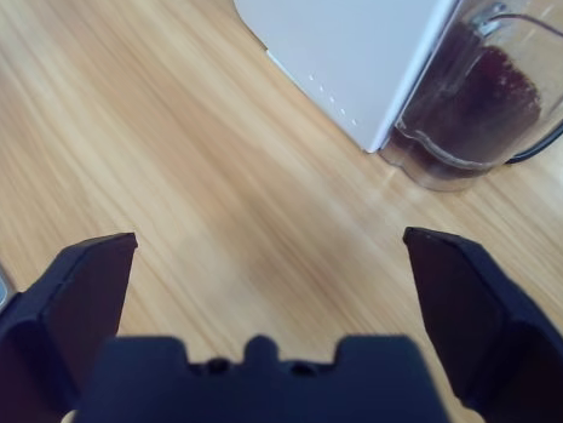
how far away is pixel (258,243) from the camera in this shot
Use cm.
26.0

Give me the range from the camera to pixel (358,101). Use cm.
24.9

Now find how far pixel (277,290) is from pixel (535,259). Use cm.
18.1

How far apart are pixel (358,101) and pixel (151,321) in real space, point to point? Use cm.
20.4

I'd like the distance from the camera to pixel (228,211). Use cm.
26.8

Depth to pixel (342,176), please. Use cm.
27.8

If I'm looking through this camera, how far away is pixel (151,321)? Use cm.
24.0

